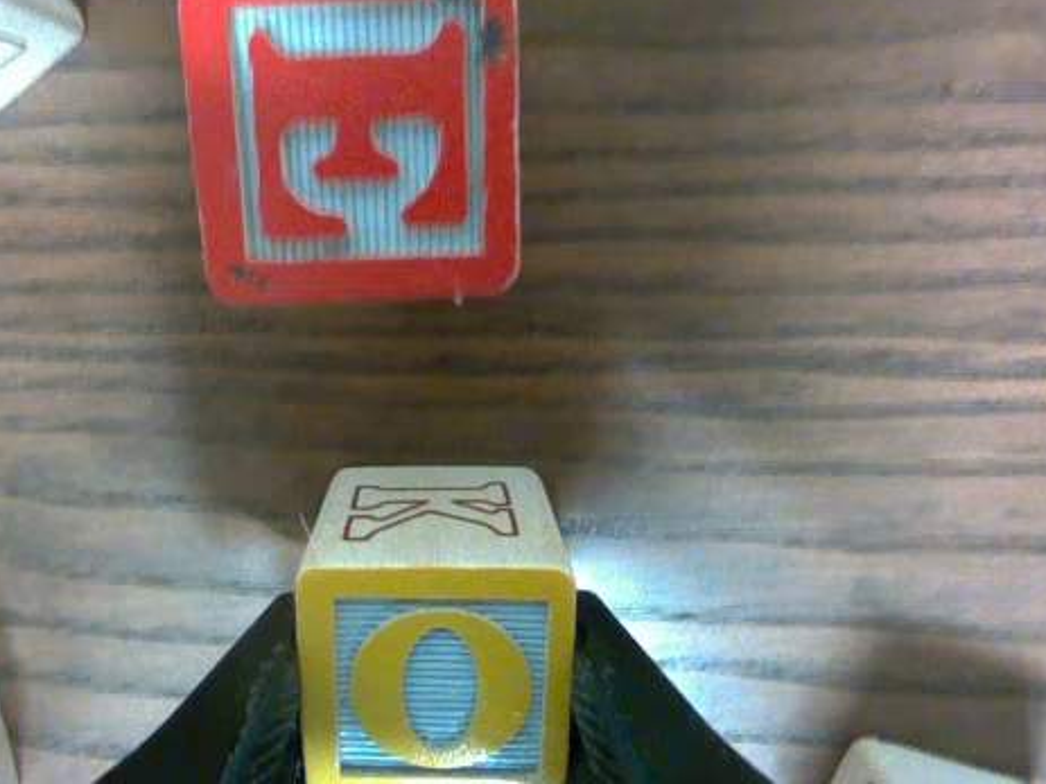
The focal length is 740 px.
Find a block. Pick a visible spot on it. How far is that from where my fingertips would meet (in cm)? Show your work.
Where the fingertips would meet: at (412, 639), depth ≈ 9.5 cm
Block: at (432, 584), depth ≈ 7.4 cm
Ahead = object depth − fingertip depth = 7.4 − 9.5 = -2.1 cm
Right of the fingertips ≈ 0.2 cm
Down from the fingertips ≈ -1.3 cm
Straight-line distance = √(ahead² + right² + down²) = √((-2.1)² + 0.2² + (-1.3)²) = 2.5 cm
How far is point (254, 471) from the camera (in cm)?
10.6
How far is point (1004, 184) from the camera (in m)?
0.093
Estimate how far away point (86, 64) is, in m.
0.094
